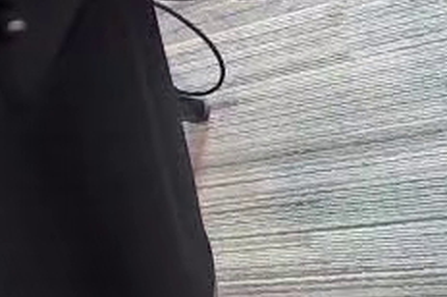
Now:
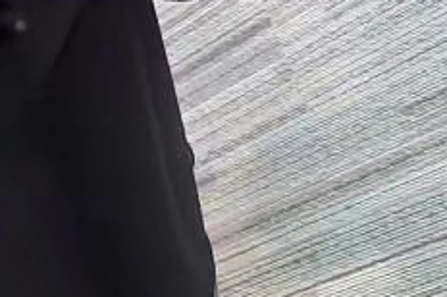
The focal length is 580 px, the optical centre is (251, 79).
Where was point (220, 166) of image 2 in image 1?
[244, 93]
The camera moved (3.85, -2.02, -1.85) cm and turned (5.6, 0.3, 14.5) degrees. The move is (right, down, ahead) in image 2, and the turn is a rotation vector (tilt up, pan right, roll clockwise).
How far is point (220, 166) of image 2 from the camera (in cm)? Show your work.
Same point in image 1: (244, 93)
Lens distortion: small
Without the rotation = (244, 93) rotated by (-5.6, -0.3, -14.5) degrees = (252, 151)
Parallax in x = 252 − 220 = 32 px
Pixels from centre = 252 − 251 = 1 px
Depth = (focal length × move right − pixels from centre × move ahead) ÷ parallax = (580 × 3.85 − 1 × (-1.85)) ÷ 32 = (2233 − (-1.85)) ÷ 32 = 2234.85 ÷ 32 = 69.8 cm
